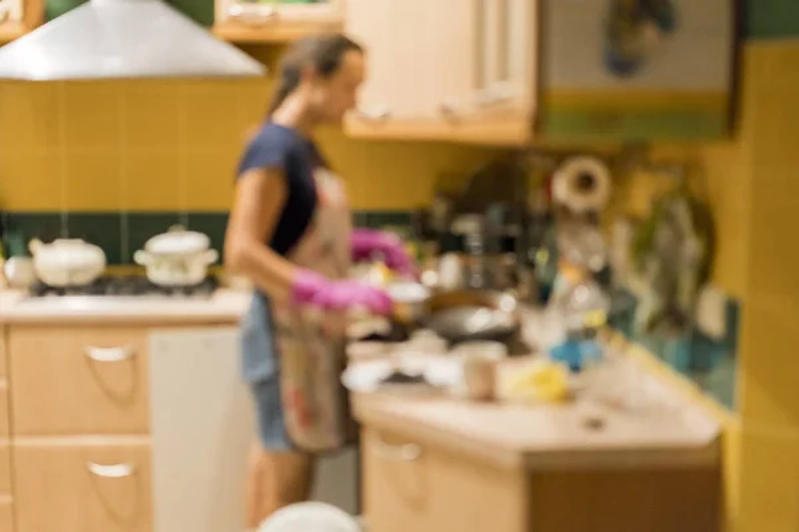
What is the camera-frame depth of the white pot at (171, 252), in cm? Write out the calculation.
Edges: (133, 256), (218, 256)
Physical size parallel to the image plane ≈ 25.6 cm
Size in pixels = 218 − 133 = 85 px
Focal length ≈ 1100 px
Depth = focal length × physical size ÷ size in pixels = 1100 × 25.6 ÷ 85 = 331.3 cm
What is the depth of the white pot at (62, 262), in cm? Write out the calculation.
Edges: (32, 262), (106, 262)
Physical size parallel to the image plane ≈ 22.0 cm
Size in pixels = 106 − 32 = 74 px
Depth = focal length × physical size ÷ size in pixels = 1100 × 22.0 ÷ 74 = 327.0 cm
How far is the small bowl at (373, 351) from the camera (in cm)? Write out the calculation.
Edges: (346, 352), (393, 347)
Physical size parallel to the image plane ≈ 10.5 cm
Size in pixels = √((393 − 346)² + (352 − 347)²) = 47 px
Depth = focal length × physical size ÷ size in pixels = 1100 × 10.5 ÷ 47 = 245.7 cm
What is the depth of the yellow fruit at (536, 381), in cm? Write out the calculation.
Edges: (509, 387), (570, 386)
Physical size parallel to the image plane ≈ 11.2 cm
Size in pixels = √((570 − 509)² + (387 − 386)²) = 61 px
Depth = focal length × physical size ÷ size in pixels = 1100 × 11.2 ÷ 61 = 202.0 cm
